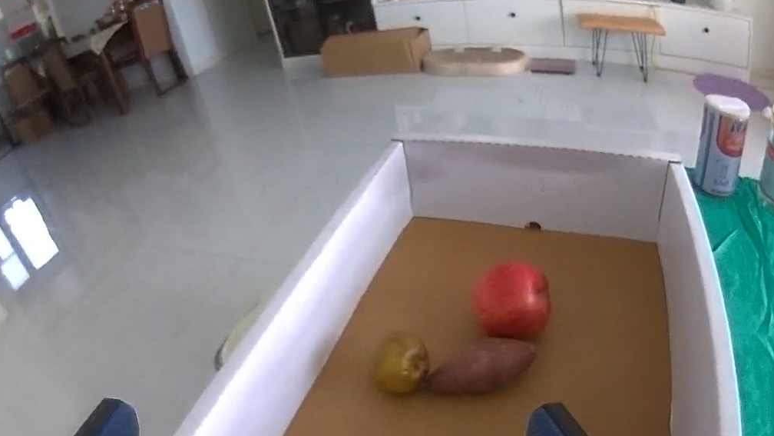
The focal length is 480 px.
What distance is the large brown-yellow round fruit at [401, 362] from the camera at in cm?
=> 35.1 cm.
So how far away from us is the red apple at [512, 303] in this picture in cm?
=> 34.2 cm.
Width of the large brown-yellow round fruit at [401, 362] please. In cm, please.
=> 4.2 cm.
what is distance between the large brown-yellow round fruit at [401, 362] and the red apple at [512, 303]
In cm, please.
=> 9.6 cm.
